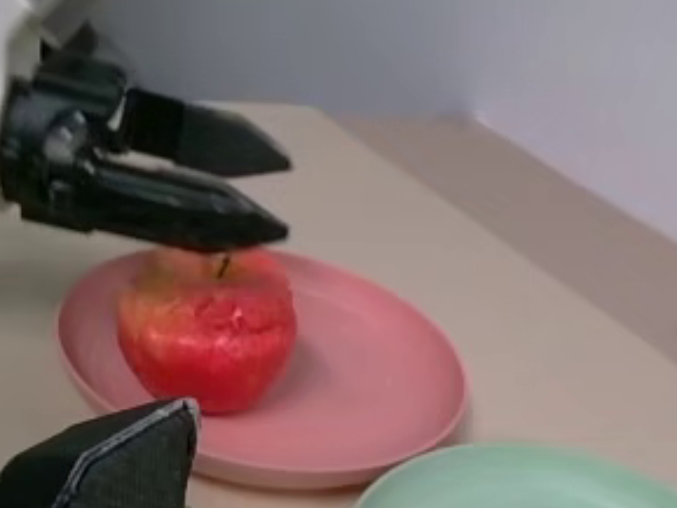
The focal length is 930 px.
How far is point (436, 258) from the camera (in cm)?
64.8
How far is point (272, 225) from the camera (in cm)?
37.2
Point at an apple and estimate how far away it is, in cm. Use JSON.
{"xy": [204, 319], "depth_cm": 39.4}
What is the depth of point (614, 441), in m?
0.50
